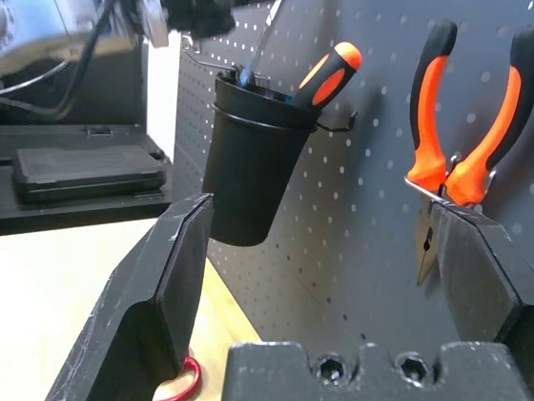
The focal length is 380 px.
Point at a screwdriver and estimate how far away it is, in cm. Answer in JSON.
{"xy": [334, 70], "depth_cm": 25.8}
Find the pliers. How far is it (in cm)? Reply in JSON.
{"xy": [463, 184], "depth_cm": 20.3}
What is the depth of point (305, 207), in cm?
37.5
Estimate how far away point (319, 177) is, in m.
0.353
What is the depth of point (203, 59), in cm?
57.2
